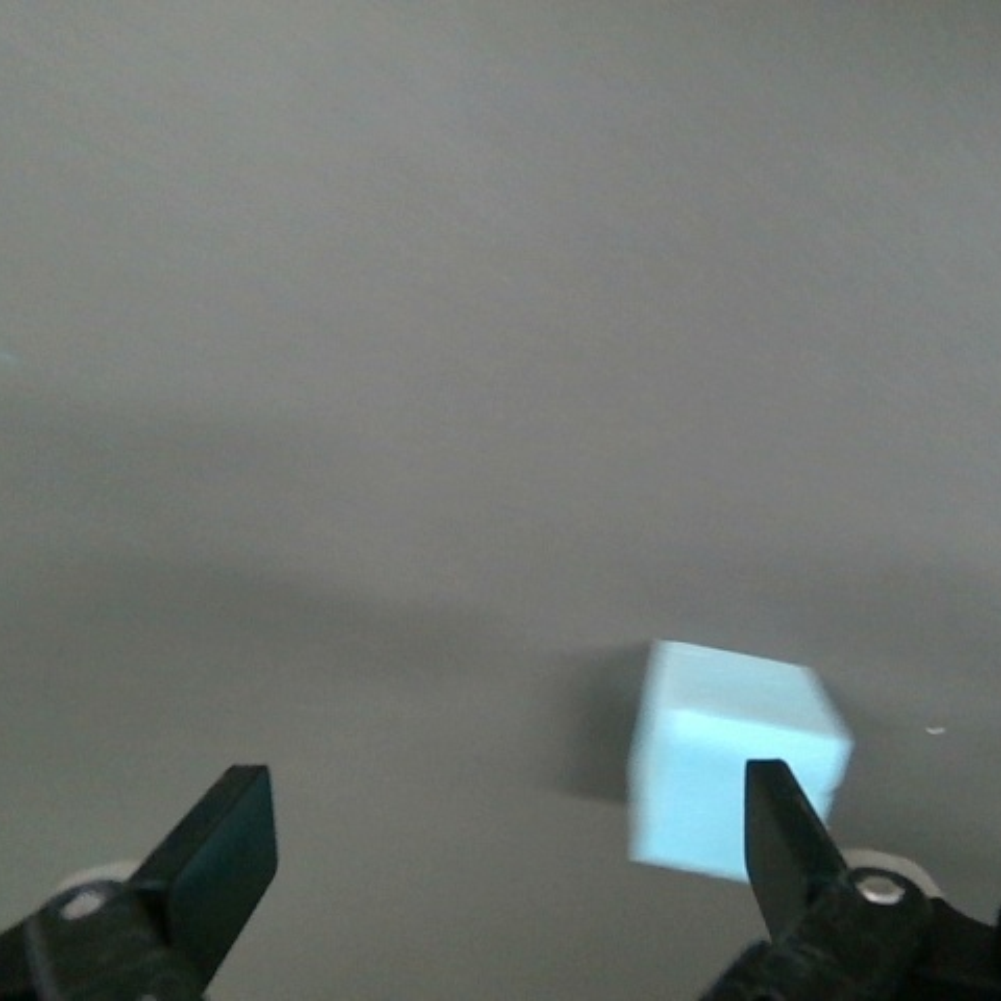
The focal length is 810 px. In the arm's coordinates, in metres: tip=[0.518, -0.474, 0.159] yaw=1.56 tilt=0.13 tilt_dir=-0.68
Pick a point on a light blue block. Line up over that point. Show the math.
Light blue block: pixel (716, 710)
Going straight down, the gripper lands at: (569, 588)
Gap right in the image ≈ 0.052 m
Gap up in the image ≈ -0.025 m
Image right, in the arm's axes = (cos(yaw), sin(yaw)) = (cos(1.56), sin(1.56)) = (0.011, 1.000)
Image up, in the arm's axes = (-sin(yaw), cos(yaw)) = (-1.000, 0.011)
Move = gap right × image right + gap up × image up = 0.052 × (0.011, 1.000) + (-0.025) × (-1.000, 0.011) = (0.026, 0.052) m
New position = tip + move = (0.518, -0.474) + (0.026, 0.052) = (0.544, -0.422) m
Length of the move = √(0.026² + 0.052²) = 0.058 m
Lined up already (within 0.02 m)? 0.058 ≥ 0.02, so no
